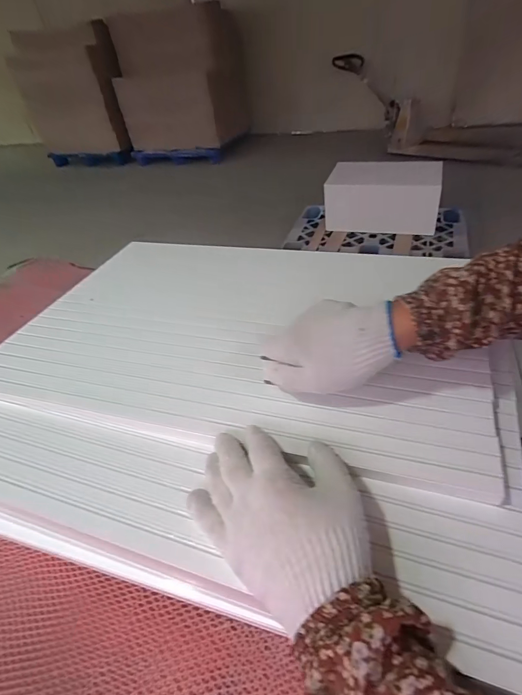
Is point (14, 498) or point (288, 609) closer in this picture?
point (288, 609)

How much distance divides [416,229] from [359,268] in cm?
141.8

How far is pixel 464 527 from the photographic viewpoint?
0.924 ft

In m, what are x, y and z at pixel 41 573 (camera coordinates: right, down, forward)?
(-0.210, 0.220, 0.386)

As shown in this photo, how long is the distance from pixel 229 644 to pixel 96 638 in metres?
0.12

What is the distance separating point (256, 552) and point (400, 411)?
7.30 inches

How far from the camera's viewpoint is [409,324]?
1.043ft

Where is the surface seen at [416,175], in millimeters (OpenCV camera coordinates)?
(706, -773, 1680)

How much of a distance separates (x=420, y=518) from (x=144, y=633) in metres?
0.25

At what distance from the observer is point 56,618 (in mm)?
356

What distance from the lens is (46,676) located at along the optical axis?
32.4cm

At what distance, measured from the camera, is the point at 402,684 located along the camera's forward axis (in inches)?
7.54

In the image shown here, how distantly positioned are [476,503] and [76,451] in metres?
0.37

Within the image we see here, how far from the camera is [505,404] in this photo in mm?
359

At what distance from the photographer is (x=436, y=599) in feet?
0.82

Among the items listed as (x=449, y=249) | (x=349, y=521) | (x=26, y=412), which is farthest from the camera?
(x=449, y=249)

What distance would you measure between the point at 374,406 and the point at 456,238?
170.0 cm

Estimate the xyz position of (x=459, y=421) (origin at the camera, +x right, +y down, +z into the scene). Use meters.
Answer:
(0.184, 0.068, 0.337)

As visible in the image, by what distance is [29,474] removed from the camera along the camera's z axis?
0.39 metres

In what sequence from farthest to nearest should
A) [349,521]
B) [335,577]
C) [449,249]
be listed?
[449,249] > [349,521] > [335,577]

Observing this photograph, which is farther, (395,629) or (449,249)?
(449,249)

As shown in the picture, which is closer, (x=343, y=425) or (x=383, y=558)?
(x=383, y=558)

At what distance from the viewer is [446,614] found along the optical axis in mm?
243
